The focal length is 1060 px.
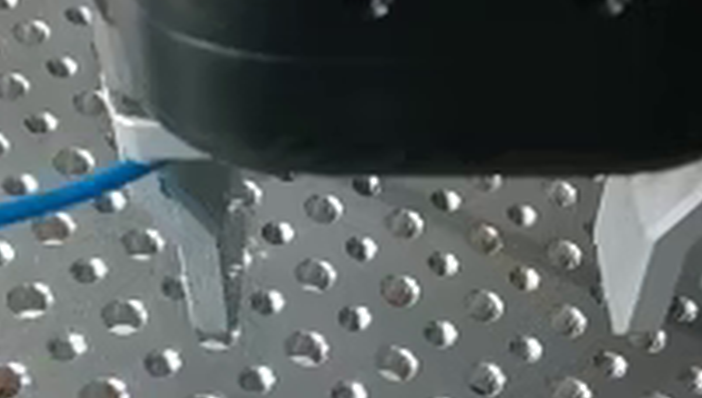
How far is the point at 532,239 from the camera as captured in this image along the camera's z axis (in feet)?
0.863

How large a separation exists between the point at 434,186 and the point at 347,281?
38mm

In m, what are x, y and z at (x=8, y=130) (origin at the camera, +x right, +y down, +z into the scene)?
(-0.081, -0.016, 0.252)

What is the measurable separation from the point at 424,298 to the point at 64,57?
110 mm

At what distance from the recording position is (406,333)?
0.238 meters

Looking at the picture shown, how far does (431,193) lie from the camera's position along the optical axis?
0.871 ft

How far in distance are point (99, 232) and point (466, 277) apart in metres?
0.086

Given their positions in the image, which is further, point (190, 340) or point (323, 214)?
point (323, 214)

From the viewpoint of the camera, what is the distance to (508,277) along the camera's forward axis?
254 millimetres

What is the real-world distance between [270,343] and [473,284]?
0.052 metres

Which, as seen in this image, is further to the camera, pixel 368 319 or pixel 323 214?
pixel 323 214

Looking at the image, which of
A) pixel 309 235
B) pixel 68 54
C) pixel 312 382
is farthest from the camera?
pixel 68 54

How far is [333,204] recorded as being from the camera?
0.847ft

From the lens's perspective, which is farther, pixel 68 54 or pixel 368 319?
pixel 68 54

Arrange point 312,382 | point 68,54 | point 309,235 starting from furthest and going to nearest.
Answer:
point 68,54 > point 309,235 > point 312,382

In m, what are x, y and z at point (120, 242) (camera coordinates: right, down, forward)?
(-0.052, 0.010, 0.238)

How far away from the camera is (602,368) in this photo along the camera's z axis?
24.8cm

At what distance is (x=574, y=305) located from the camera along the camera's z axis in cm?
25.3

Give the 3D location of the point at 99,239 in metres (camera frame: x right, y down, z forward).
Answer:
(-0.056, 0.009, 0.238)

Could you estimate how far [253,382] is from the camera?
0.226 meters

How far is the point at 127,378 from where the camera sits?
217 mm

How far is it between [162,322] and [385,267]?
5.4 cm

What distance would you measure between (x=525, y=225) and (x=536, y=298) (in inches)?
0.89
